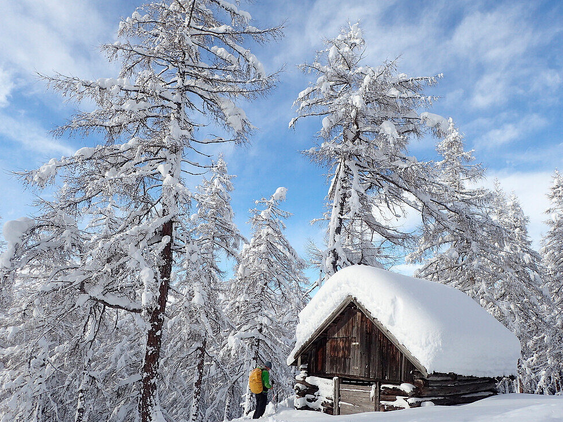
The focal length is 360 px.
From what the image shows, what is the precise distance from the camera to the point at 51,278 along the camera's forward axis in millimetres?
11262

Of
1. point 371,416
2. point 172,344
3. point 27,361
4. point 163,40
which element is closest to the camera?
point 371,416

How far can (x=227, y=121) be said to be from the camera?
12031 millimetres

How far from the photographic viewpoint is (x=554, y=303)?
71.6ft

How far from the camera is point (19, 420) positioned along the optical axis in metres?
16.1

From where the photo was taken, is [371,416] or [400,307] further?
[400,307]

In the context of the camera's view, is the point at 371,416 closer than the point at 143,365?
Yes

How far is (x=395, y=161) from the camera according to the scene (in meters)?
13.4

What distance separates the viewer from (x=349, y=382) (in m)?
11.5

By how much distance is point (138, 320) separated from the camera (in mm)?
13364

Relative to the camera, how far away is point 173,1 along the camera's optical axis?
12325mm

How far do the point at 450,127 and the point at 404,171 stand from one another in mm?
10636

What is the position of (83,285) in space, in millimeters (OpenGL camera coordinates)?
(-6375, -2398, -11812)

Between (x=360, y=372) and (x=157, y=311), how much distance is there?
637 cm

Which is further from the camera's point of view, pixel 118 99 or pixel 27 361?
pixel 27 361

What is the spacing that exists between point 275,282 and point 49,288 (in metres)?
9.96

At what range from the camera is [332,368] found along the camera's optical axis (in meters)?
11.6

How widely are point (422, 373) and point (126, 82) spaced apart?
1152cm

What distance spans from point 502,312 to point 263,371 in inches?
489

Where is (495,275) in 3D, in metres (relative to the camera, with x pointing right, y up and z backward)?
(9.83, -2.96, -16.42)

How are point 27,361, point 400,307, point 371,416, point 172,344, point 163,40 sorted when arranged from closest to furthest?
point 371,416 < point 400,307 < point 163,40 < point 27,361 < point 172,344

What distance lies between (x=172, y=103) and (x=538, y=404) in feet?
40.0

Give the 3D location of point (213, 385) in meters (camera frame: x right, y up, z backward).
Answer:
(-3.83, -9.85, -20.54)
